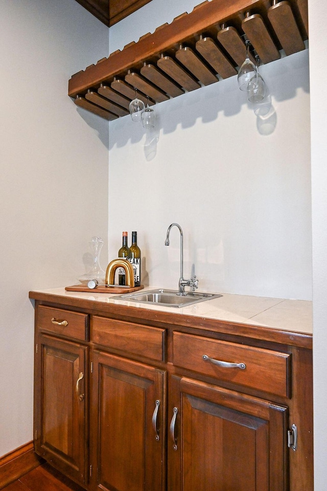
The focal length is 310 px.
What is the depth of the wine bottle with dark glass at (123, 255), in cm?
191.1
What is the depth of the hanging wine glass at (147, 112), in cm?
176.8
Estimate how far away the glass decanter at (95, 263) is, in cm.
206.4
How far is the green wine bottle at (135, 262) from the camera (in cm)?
190.3
